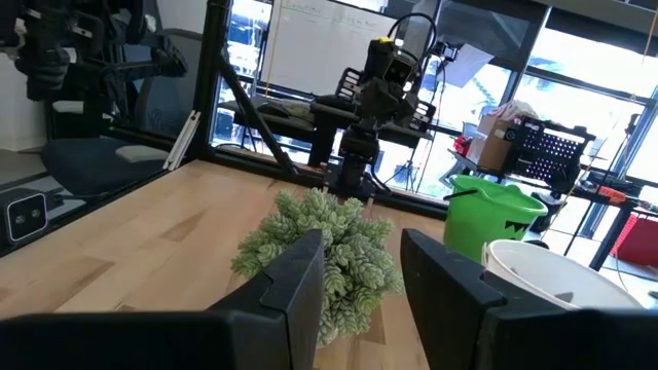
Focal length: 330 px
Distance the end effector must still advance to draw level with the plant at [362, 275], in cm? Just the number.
13.3

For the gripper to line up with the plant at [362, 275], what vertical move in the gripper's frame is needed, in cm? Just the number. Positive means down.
+10.9

